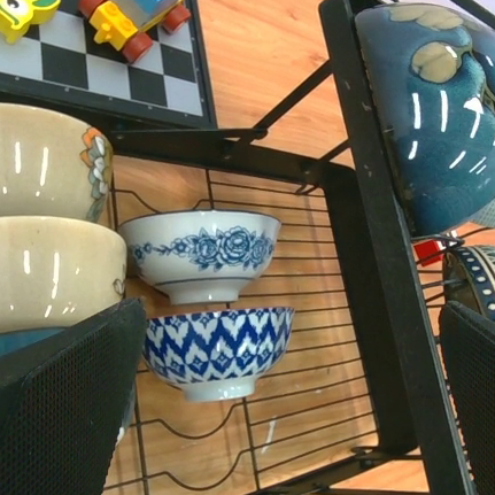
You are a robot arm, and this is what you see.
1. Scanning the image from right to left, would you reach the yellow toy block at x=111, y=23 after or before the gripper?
After
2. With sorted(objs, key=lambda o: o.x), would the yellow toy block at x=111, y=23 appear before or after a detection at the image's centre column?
Before
